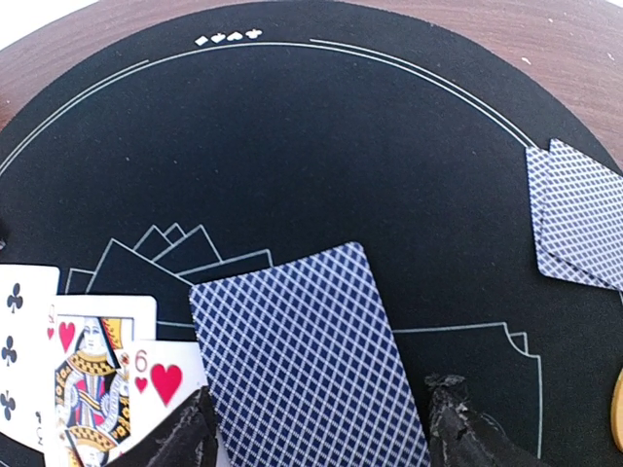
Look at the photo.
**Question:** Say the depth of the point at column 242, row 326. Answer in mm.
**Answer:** Approximately 102 millimeters.

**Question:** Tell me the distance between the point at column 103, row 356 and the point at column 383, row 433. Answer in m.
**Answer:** Approximately 0.104 meters.

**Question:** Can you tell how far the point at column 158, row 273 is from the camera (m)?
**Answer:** Approximately 0.115 meters.

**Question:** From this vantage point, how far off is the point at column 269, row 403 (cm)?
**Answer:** Approximately 9.1 centimeters.

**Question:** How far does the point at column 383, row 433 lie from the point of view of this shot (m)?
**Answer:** Approximately 0.086 meters.

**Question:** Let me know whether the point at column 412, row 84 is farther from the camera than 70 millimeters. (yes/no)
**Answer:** Yes.

